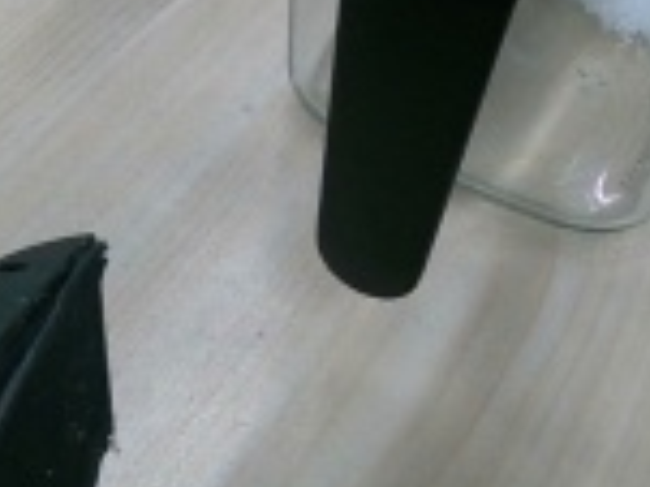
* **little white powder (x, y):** [630, 10]
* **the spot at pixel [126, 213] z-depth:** 6.2 in
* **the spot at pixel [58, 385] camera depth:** 3.3 in
